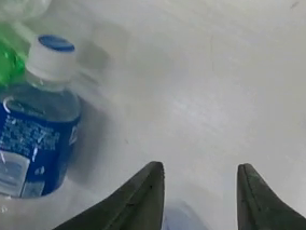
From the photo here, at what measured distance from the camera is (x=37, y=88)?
0.306m

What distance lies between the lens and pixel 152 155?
32.3 cm

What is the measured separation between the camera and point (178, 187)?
0.319 metres

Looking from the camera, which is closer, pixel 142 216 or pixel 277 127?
pixel 142 216

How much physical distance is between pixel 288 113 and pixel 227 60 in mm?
52

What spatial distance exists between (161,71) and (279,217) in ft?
0.710

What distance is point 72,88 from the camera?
341 millimetres

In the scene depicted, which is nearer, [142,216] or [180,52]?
[142,216]

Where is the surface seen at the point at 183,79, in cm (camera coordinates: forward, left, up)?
(29.3, -2.2, 2.5)

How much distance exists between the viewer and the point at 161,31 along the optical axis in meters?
0.292

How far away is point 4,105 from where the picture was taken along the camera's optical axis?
0.975 ft

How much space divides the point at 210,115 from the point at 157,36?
66 mm

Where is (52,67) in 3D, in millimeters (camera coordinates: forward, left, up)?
(290, 65, 31)

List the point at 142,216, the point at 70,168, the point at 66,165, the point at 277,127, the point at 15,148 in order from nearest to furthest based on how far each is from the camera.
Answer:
the point at 142,216 → the point at 277,127 → the point at 15,148 → the point at 66,165 → the point at 70,168

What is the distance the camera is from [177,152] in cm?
31.2

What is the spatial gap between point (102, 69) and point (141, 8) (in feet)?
0.187

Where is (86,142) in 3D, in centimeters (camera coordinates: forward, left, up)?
(35.0, 5.2, -2.3)

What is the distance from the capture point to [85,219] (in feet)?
0.315

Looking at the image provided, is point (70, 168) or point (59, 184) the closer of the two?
point (59, 184)

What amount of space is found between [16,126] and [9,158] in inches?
0.96

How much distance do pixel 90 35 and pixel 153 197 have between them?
0.222 metres

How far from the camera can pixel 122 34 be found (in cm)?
30.7

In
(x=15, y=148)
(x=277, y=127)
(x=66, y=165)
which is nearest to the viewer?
(x=277, y=127)
